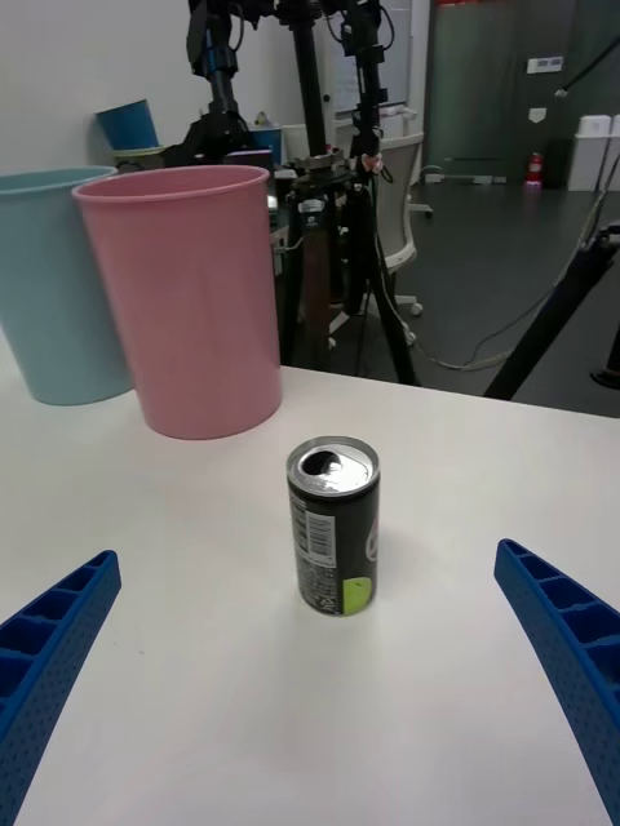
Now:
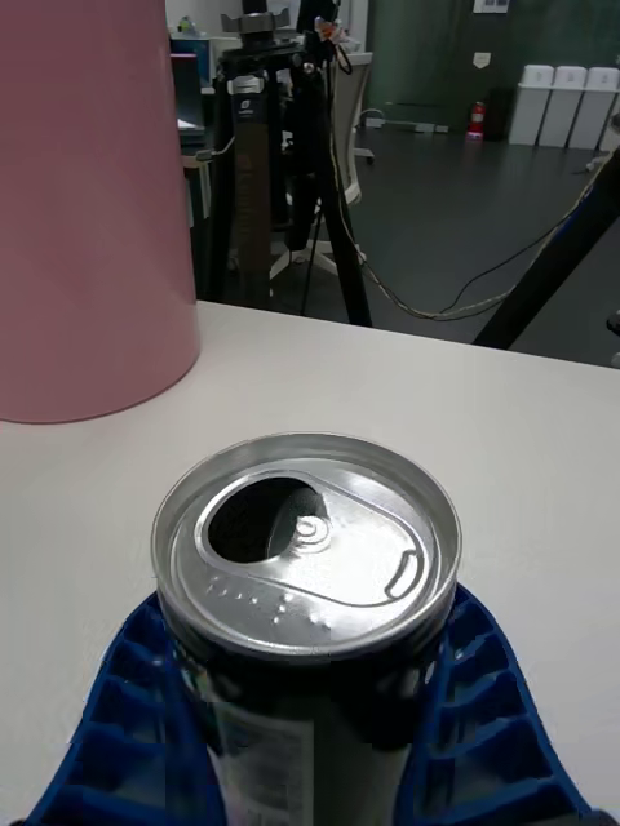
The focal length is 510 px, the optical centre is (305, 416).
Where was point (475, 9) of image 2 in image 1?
[529, 70]
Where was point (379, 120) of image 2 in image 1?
[438, 175]
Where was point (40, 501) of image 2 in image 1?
[202, 478]
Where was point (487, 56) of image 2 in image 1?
[542, 111]
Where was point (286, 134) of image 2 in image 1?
[342, 229]
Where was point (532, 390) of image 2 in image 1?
[488, 421]
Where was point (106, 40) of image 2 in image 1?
[245, 255]
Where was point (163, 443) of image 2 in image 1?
[264, 450]
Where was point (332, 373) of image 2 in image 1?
[363, 412]
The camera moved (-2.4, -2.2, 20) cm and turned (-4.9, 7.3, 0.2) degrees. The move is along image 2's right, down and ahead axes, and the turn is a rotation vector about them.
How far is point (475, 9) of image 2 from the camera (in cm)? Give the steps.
Match in image 1: (529, 70)
Lens distortion: too large to triangulate
Depth by eye ≈ 514.6 cm
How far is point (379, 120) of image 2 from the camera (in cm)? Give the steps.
Match in image 1: (438, 175)
Lens distortion: small
Without the rotation = (438, 175) rotated by (4.9, -7.3, -0.2) degrees = (374, 126)
Parallax in y = 126 - 120 = 6 px, too small to triangulate
Depth by eye ≈ 608.9 cm
